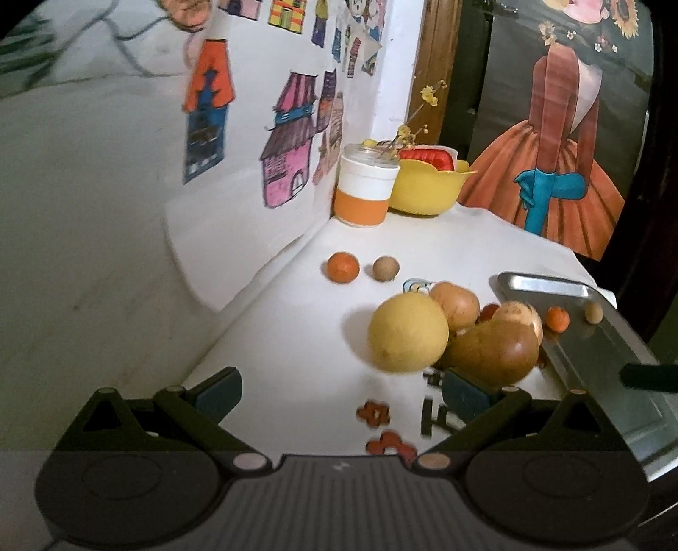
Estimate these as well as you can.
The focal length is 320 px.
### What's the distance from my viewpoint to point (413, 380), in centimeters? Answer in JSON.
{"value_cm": 21.6}

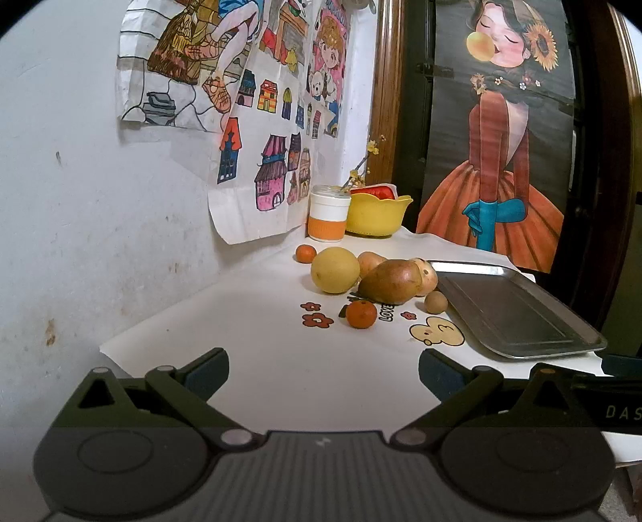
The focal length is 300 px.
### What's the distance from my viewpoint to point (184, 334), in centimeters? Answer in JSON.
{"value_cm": 22.9}

